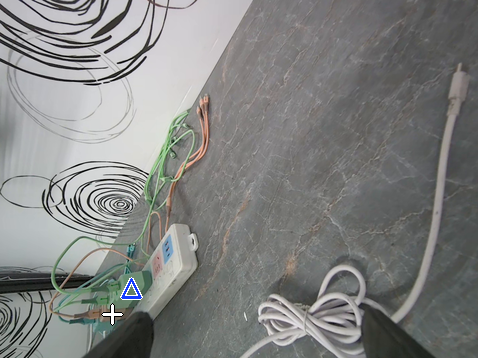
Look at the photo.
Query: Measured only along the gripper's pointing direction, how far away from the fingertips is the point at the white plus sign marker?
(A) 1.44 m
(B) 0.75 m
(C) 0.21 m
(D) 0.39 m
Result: C
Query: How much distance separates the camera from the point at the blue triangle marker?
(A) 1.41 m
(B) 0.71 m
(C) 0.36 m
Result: C
